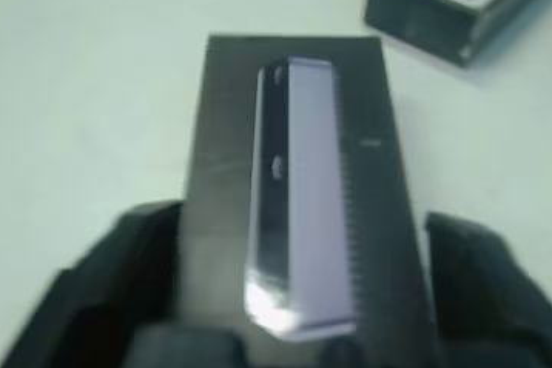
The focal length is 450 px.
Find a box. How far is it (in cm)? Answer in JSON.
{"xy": [250, 277], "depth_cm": 9.1}
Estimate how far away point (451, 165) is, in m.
0.150
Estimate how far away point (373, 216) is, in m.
0.099
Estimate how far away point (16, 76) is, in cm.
16.7
